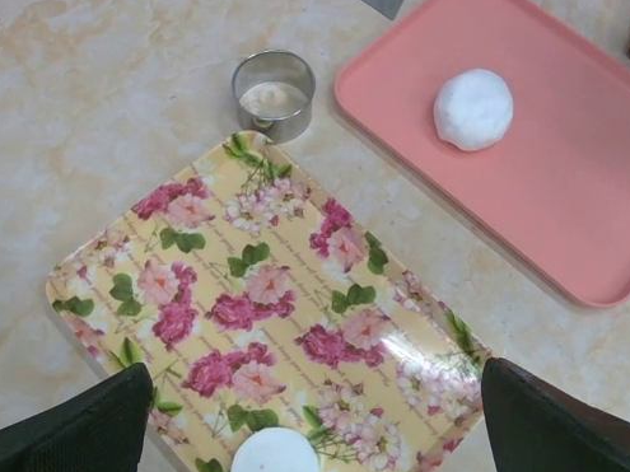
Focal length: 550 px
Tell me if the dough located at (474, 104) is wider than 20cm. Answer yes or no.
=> no
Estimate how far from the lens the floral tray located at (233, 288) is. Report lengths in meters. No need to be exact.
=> Roughly 0.42m from the viewpoint.
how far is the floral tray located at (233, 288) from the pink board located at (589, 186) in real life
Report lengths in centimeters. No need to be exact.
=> I'd say 32cm.
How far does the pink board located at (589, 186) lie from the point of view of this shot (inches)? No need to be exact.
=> Somewhere near 19in.
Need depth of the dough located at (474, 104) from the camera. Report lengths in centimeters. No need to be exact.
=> Depth: 45cm.
